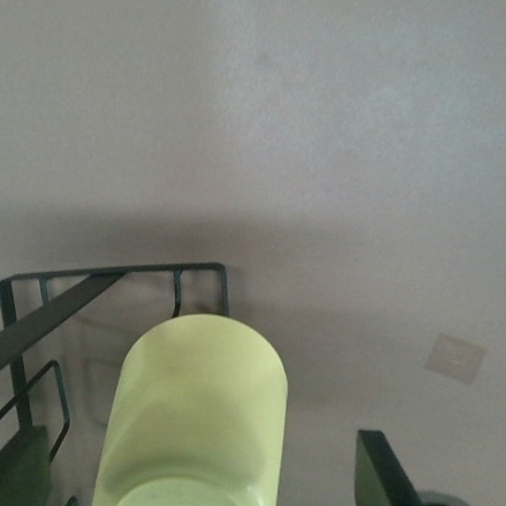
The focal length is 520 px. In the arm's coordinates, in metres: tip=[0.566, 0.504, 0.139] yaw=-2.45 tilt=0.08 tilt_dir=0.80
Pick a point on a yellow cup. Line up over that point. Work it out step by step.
Yellow cup: at (193, 452)
Spot straight below the gripper: (210, 435)
Error right in the image ≈ -0.005 m
Error up in the image ≈ -0.003 m
Image right, in the arm's axes = (cos(yaw), sin(yaw)) = (cos(-2.45), sin(-2.45)) = (-0.770, -0.638)
Image up, in the arm's axes = (-sin(yaw), cos(yaw)) = (0.638, -0.770)
Move = error right × image right + error up × image up = -0.005 × (-0.770, -0.638) + (-0.003) × (0.638, -0.770) = (0.002, 0.005) m
Target = tip + move = (0.566, 0.504) + (0.002, 0.005) = (0.568, 0.509) m
Distance to move = √(0.002² + 0.005²) = 0.005 m
Lined up before the move (within 0.02 m)? 0.005 < 0.02, so yes
